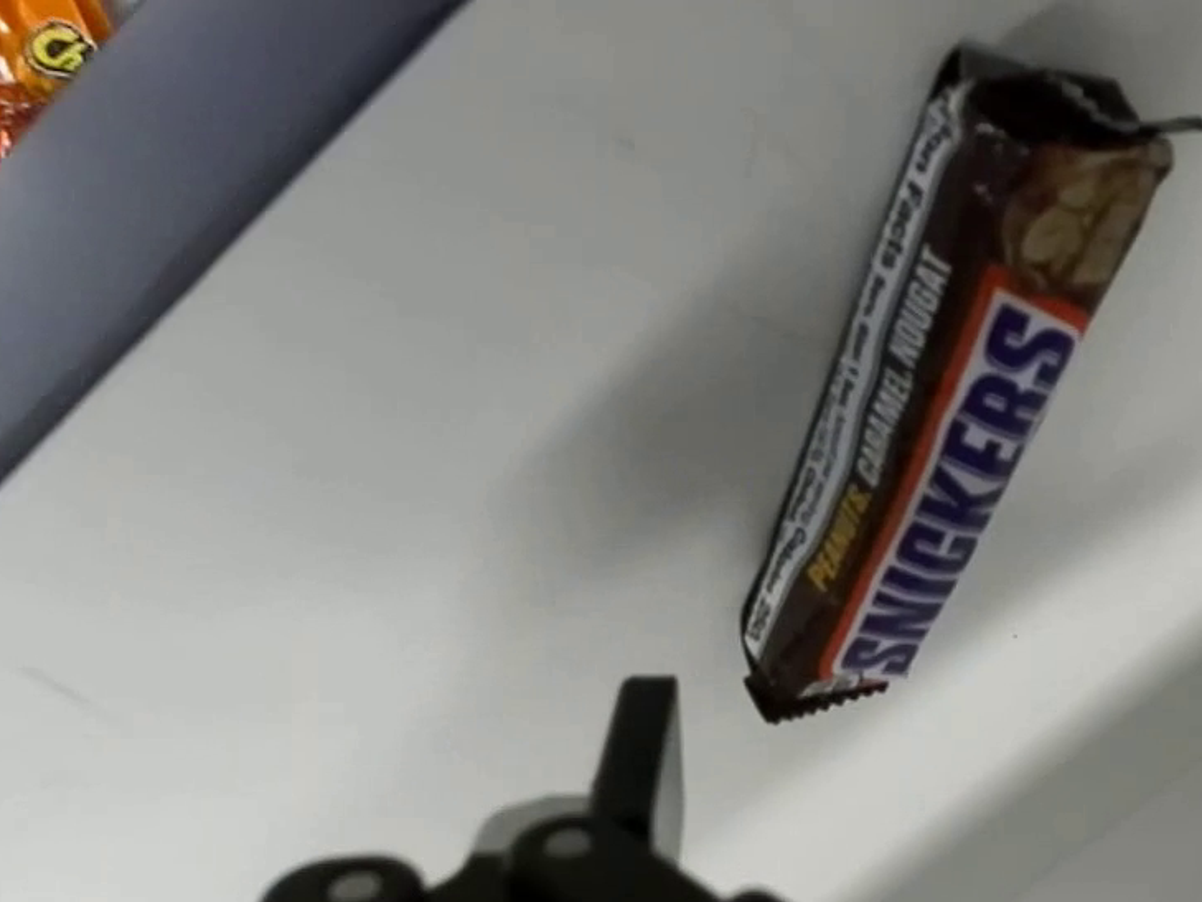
Query: Whats the length of the brown chocolate bar at (1034, 170)
Result: Around 111 millimetres
Query: For my lab report, what is the width of the brown chocolate bar at (1034, 170)?
Result: Around 31 millimetres
Query: Give me the range from the camera to the brown chocolate bar at (1034, 170).
Result: Around 150 millimetres
